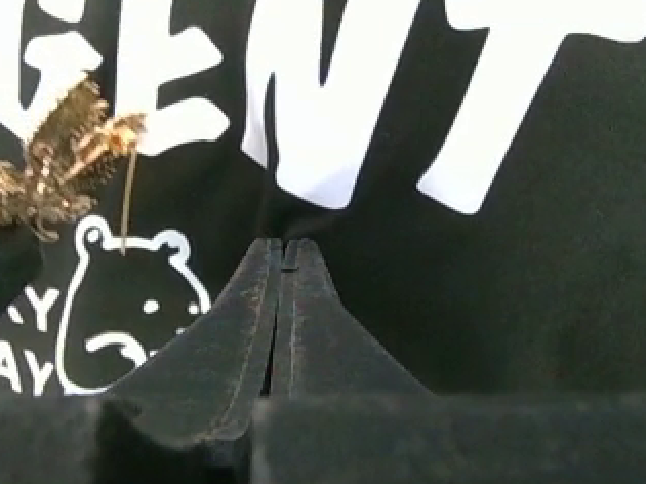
When the spot at column 261, row 52 and the spot at column 642, row 23 are compared by camera distance, the farther is the spot at column 261, row 52.
Looking through the camera, the spot at column 597, row 245 is about 14.0 cm away.
From the viewpoint of this photo, the spot at column 583, row 370 is 14.8 cm away.
